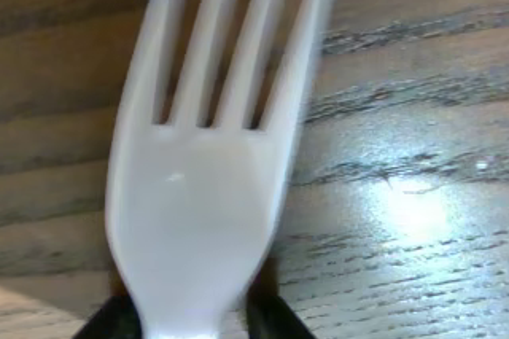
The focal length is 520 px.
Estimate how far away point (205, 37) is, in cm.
6.7
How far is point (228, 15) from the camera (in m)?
0.067
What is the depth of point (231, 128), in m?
0.073
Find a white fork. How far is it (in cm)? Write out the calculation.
Location: (196, 177)
Edge pixels: (109, 173), (277, 215)
Size in pixels = sqrt((277 - 109)**2 + (215 - 173)**2) = 173 px
Real size ~ 2.6 cm
Depth = focal length * real size / size in pixels = 520 * 2.6 / 173 = 7.8 cm
